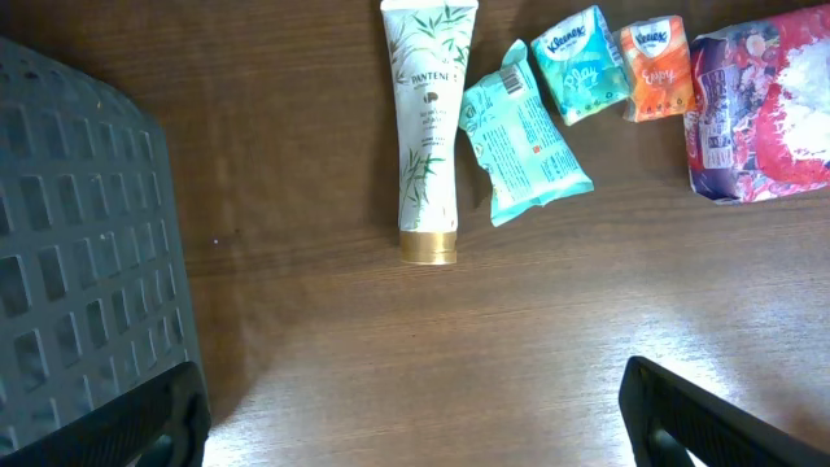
**Question:** If the orange pack is struck on the side facing toward the teal wipes packet at <525, 157>, which way does it get knocked from the camera's view, right or left?
**Answer:** right

**Question:** From the camera's view, to which side is the gripper displaced from the orange pack, left or right?
**Answer:** left

**Question:** If this photo were printed on thin paper and viewed from the back against a light, which side would the dark grey basket at <96, 306> be on, left or right?
**Answer:** right

